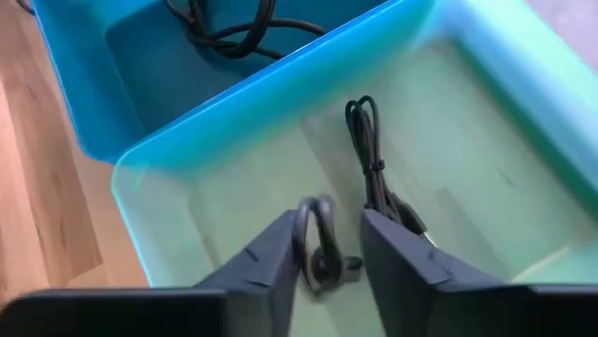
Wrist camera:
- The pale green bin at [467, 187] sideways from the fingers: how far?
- 10.4 cm right, more or less.
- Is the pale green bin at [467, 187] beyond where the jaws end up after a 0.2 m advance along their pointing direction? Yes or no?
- No
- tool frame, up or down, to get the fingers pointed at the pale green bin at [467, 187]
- The gripper should go down.
